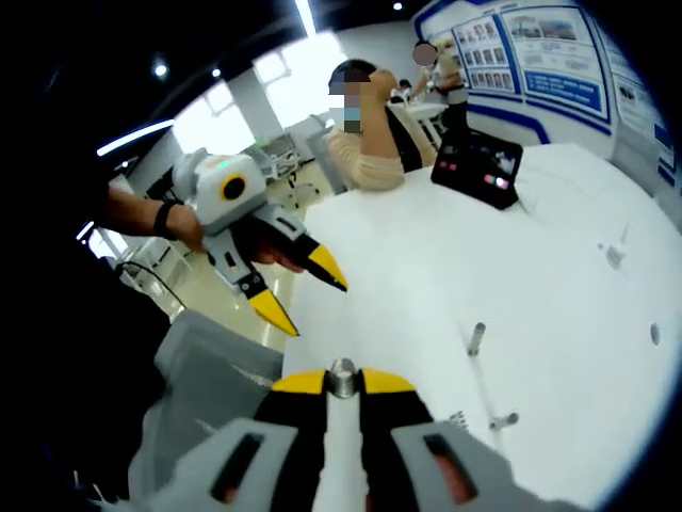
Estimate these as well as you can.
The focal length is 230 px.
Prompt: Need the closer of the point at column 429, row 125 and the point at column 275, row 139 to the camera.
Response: point at column 429, row 125

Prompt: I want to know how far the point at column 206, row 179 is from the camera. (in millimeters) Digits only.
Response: 150

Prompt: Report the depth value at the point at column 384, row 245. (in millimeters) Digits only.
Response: 406

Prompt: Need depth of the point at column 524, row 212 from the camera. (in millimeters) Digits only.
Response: 329

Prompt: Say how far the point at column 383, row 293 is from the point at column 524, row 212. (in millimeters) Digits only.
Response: 334

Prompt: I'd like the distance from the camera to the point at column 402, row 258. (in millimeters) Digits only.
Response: 368

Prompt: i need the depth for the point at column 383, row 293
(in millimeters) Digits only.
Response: 329

